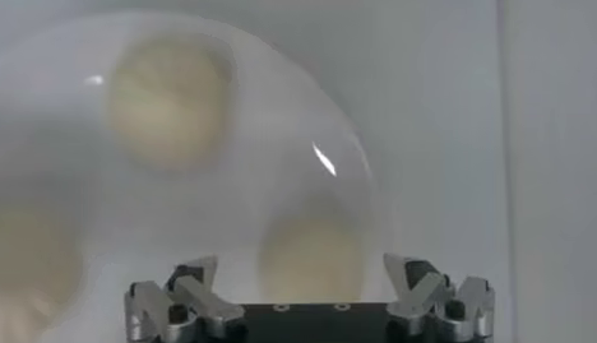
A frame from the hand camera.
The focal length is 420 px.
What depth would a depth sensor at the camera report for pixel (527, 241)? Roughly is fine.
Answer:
431 millimeters
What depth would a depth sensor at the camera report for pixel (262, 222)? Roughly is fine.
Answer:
319 millimeters
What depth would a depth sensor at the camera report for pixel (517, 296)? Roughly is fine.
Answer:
434 millimeters
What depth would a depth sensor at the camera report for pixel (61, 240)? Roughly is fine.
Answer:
261 millimeters
